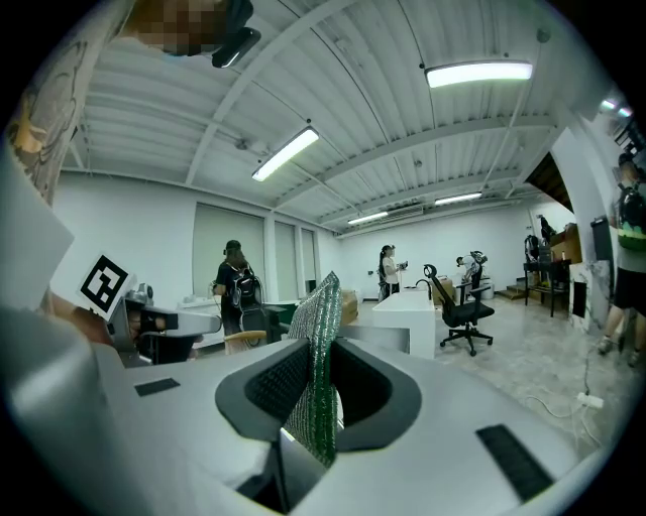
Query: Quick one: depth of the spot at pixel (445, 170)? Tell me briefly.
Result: Looking through the camera, the spot at pixel (445, 170) is about 2.409m away.
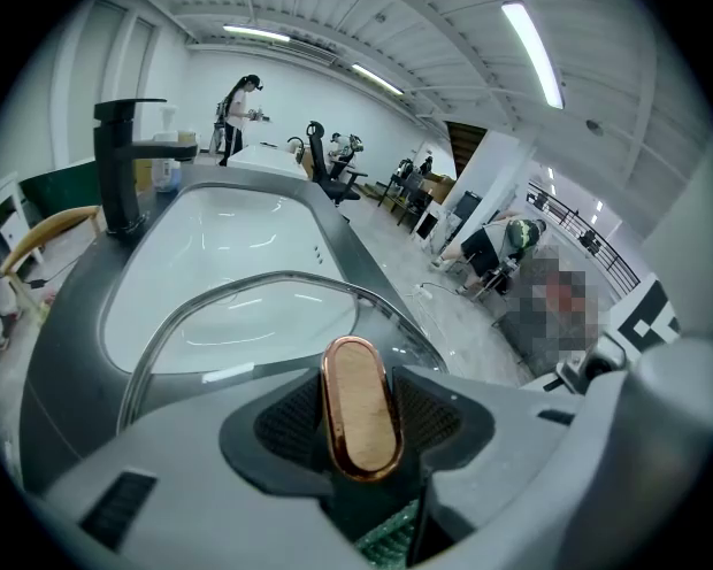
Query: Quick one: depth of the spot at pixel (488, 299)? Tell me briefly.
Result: Looking through the camera, the spot at pixel (488, 299) is about 2.700m away.
